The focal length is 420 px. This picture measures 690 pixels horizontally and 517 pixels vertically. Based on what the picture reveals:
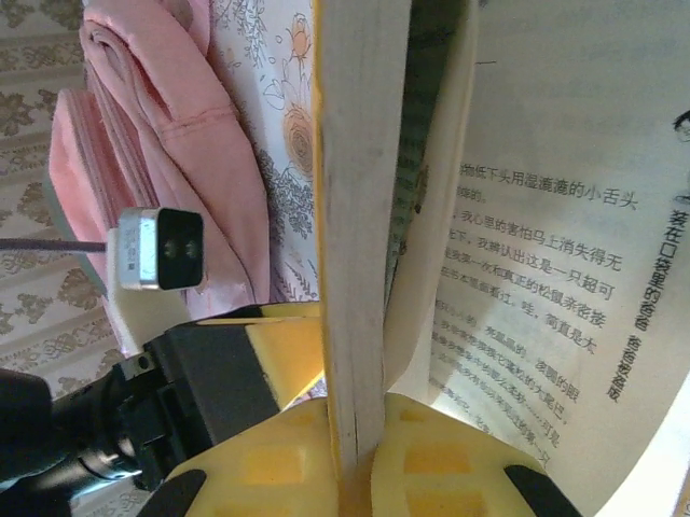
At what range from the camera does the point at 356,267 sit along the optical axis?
0.206ft

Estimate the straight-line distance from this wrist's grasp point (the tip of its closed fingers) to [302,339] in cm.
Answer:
7.8

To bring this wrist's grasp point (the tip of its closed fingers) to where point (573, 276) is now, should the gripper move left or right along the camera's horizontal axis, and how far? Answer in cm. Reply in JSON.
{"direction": "right", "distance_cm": 6.7}

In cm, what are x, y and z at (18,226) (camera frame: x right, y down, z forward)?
(-49.1, -4.7, 62.1)

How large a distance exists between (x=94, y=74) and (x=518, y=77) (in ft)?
0.96

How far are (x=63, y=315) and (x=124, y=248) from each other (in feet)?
1.84

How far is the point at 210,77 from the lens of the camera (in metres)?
0.27

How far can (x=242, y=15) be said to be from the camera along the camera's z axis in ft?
0.79

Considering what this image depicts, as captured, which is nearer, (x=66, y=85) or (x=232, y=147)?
(x=232, y=147)

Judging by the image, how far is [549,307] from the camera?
13.6 centimetres

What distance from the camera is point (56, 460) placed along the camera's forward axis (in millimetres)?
206

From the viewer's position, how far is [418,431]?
0.07m

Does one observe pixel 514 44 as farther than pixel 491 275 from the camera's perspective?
No

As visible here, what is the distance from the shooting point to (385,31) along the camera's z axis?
5.6cm

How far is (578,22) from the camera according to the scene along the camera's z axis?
10.3 cm

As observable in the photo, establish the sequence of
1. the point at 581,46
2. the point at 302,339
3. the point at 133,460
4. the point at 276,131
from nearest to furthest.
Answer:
1. the point at 581,46
2. the point at 302,339
3. the point at 133,460
4. the point at 276,131

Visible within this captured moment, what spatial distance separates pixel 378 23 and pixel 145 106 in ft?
0.83

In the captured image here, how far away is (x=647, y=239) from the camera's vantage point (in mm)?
106

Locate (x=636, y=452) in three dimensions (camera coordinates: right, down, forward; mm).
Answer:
(88, 60, 127)

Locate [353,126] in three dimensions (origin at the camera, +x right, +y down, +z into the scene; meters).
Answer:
(0.001, -0.018, 0.057)

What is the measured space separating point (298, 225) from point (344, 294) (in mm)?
223

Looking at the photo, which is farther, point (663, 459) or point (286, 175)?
point (286, 175)

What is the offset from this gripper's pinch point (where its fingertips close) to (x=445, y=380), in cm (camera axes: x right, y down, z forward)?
(4.2, 1.9, 9.4)

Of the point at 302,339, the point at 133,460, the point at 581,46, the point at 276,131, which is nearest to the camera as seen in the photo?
the point at 581,46

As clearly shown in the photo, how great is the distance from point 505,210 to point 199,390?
0.437ft

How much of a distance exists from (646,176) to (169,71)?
0.26 m

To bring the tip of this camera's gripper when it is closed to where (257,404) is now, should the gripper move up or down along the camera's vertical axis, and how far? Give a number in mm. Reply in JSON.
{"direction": "down", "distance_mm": 21}
